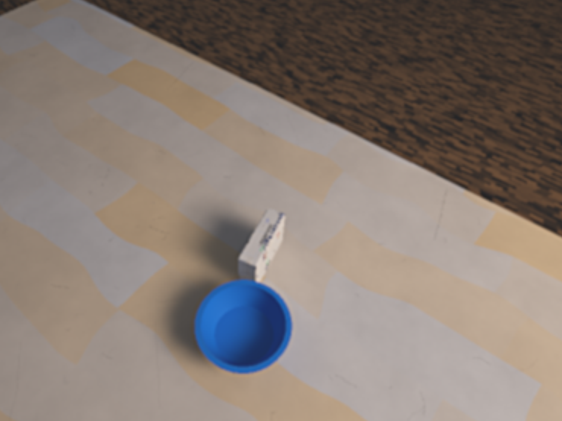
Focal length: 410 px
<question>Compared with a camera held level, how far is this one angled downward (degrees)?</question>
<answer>52</answer>
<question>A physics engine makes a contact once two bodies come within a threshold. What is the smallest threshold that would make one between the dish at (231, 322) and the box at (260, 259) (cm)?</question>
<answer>0.5</answer>
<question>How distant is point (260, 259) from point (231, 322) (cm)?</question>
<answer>6.0</answer>
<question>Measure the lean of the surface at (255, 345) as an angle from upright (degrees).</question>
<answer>90</answer>
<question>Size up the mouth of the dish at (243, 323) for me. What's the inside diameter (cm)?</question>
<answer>6.7</answer>
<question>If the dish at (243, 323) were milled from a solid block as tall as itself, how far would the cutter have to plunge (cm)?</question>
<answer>2.3</answer>
